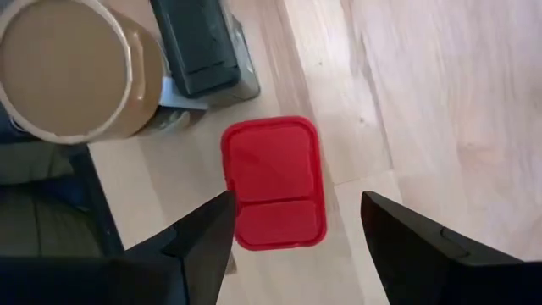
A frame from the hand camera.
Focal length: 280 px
Left or right: which lateral move takes the gripper away from the tan-topped round jar at x=69, y=69? right
right or left: where does the dark tin at x=203, y=42 have to go to get to the tan-topped round jar at x=69, y=69? left
